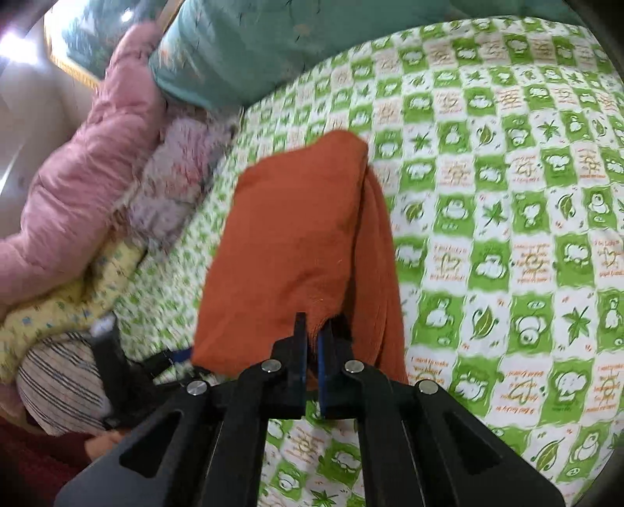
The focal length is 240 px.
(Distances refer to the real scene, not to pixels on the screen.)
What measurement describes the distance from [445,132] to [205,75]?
519 millimetres

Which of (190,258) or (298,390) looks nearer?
(298,390)

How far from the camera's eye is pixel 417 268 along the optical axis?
0.626ft

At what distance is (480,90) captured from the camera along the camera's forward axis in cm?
17.5

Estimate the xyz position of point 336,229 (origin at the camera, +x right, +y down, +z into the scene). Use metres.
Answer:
(0.022, -0.023, 0.190)

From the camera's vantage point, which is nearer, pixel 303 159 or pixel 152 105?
pixel 303 159

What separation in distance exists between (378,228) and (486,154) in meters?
0.148

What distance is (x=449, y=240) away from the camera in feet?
0.604

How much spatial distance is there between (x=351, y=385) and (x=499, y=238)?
17.9cm

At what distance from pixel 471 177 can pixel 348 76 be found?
0.801 ft

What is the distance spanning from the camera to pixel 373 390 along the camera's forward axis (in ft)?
0.218

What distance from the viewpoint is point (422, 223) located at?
20.1cm

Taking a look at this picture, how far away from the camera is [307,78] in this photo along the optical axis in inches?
13.49

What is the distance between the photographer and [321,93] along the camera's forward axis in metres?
0.328

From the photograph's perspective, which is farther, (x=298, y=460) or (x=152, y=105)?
(x=152, y=105)

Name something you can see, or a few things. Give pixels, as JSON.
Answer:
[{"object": "orange cloth", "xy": [296, 234]}, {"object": "pink quilt", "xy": [82, 187]}]

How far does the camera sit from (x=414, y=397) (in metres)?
0.065

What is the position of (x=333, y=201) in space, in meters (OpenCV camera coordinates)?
(0.021, -0.049, 0.204)
